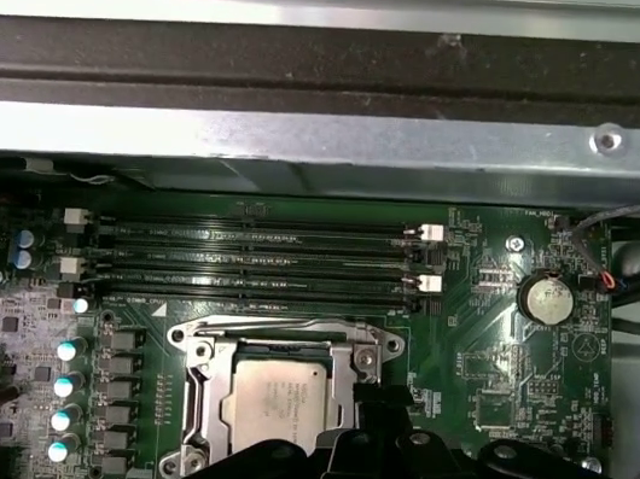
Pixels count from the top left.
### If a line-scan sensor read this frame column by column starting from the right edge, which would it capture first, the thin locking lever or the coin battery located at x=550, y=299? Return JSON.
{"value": "the coin battery"}

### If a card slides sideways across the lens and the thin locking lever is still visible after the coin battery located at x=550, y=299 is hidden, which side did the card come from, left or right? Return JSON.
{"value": "right"}

